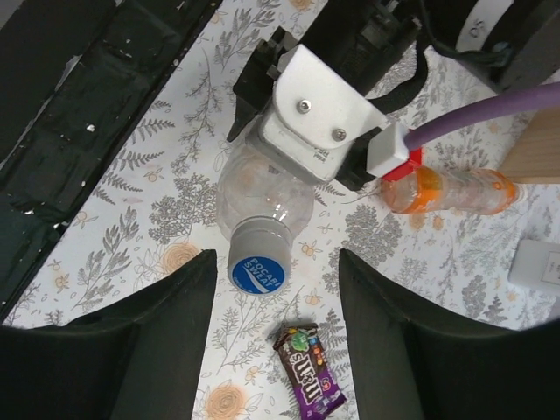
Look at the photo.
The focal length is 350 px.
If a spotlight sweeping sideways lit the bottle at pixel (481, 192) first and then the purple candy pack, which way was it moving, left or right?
left
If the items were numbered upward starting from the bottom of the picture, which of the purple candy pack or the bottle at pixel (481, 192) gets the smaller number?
the purple candy pack
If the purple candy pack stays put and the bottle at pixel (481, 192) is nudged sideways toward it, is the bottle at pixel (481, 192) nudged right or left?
left
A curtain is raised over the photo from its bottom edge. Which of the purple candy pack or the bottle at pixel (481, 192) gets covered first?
the purple candy pack
